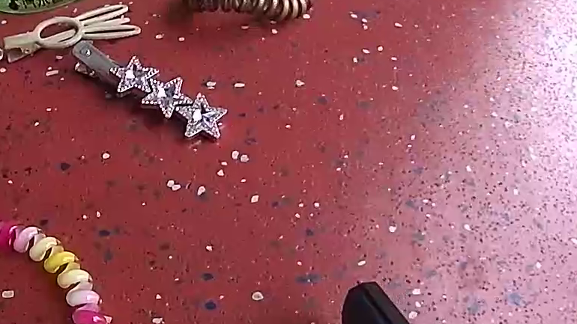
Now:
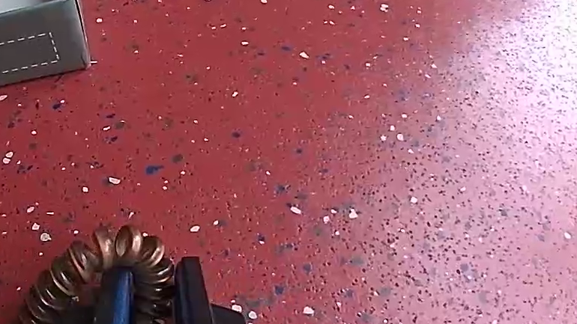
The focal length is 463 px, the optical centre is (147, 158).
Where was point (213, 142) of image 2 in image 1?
out of view
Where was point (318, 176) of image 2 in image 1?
out of view
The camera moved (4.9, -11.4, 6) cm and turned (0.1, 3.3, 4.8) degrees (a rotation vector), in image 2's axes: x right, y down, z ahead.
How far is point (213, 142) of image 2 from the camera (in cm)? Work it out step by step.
In image 1: out of view, so can't triangulate
Depth: about 15.9 cm
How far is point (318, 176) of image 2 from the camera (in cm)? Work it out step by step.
In image 1: out of view, so can't triangulate
Depth: about 14.9 cm
